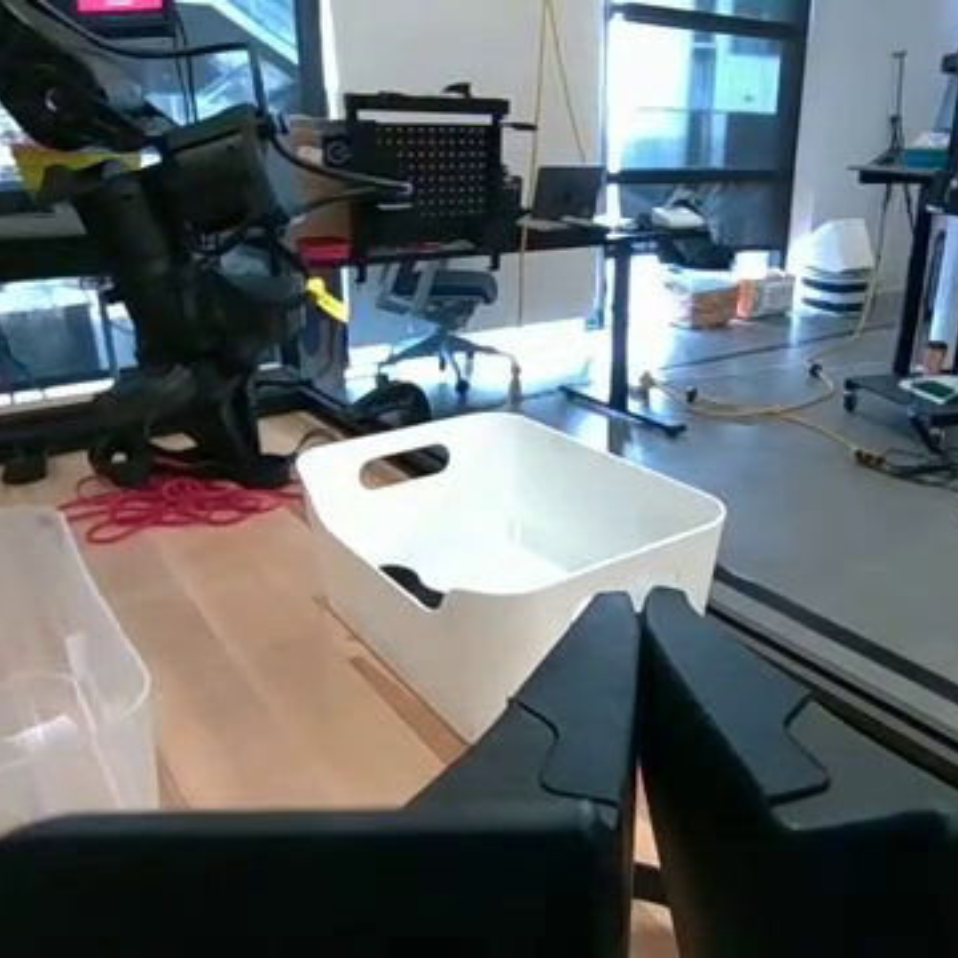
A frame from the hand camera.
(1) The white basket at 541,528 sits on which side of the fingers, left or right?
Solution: Left.
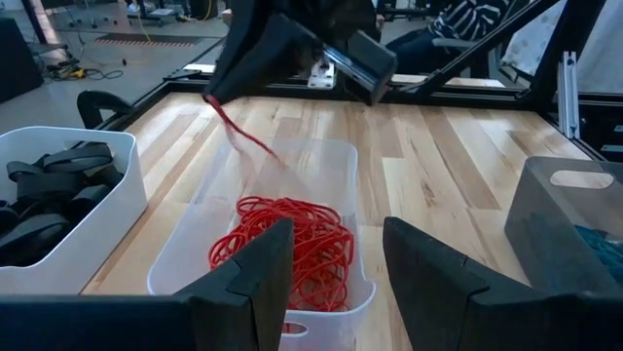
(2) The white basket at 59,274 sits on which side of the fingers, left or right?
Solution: Left.
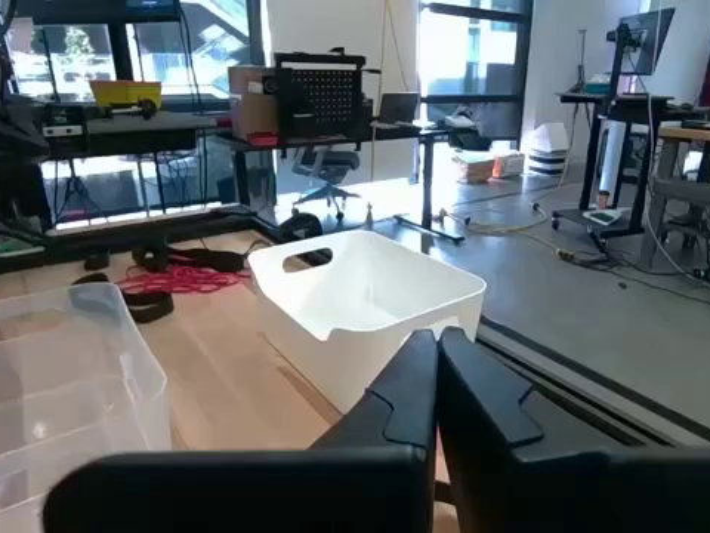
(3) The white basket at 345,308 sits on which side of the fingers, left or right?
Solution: Left.
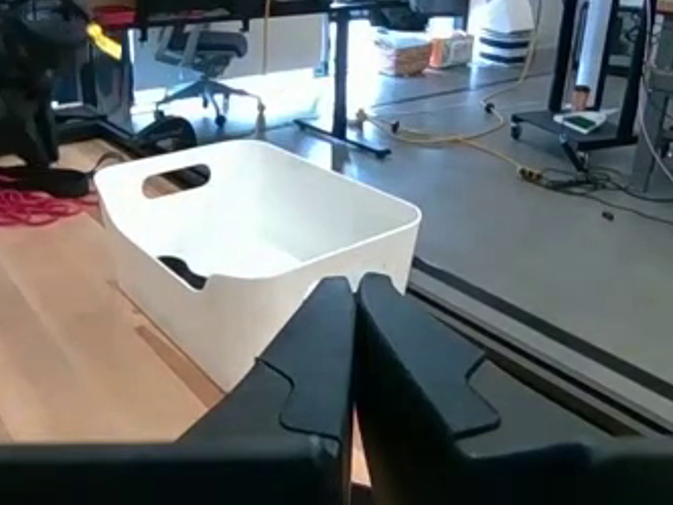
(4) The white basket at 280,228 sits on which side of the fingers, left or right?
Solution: Left.
